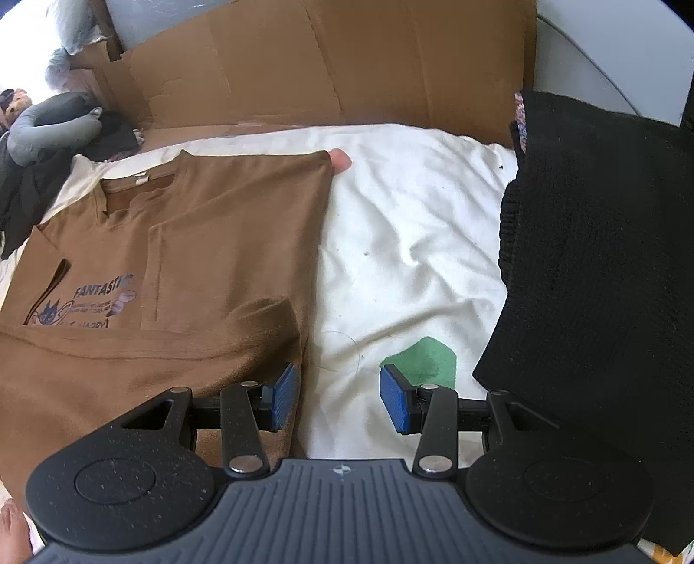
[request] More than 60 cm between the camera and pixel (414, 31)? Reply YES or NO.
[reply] NO
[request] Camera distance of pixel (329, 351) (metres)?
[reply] 0.207 m
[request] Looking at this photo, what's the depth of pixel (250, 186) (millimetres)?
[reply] 314 mm
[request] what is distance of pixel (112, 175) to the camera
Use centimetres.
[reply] 45.3 cm
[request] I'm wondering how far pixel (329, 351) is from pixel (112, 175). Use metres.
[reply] 0.548 m
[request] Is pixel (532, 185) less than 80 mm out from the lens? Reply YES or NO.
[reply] NO
